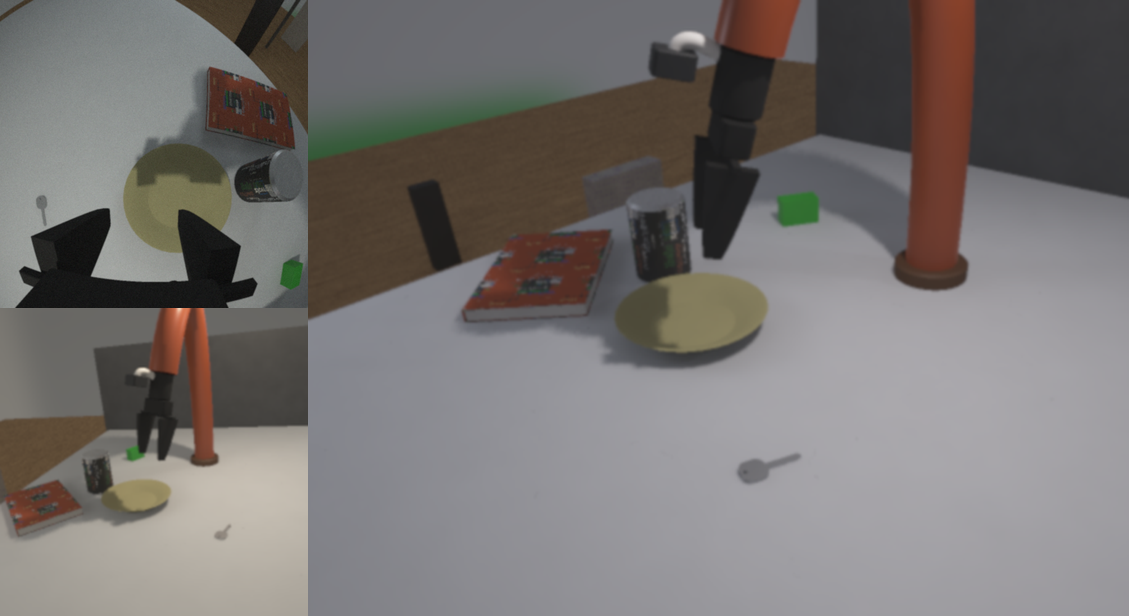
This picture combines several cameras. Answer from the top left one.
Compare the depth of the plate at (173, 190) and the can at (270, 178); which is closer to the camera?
the can
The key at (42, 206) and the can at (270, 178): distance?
0.37 meters
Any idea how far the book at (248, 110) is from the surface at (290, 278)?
0.38 meters
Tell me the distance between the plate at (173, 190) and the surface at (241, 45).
1.64 meters
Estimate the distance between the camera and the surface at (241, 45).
1.24 meters
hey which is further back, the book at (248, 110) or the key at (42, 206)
the book
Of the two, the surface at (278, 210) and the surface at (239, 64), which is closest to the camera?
the surface at (278, 210)
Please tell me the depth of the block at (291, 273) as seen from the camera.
0.21 meters
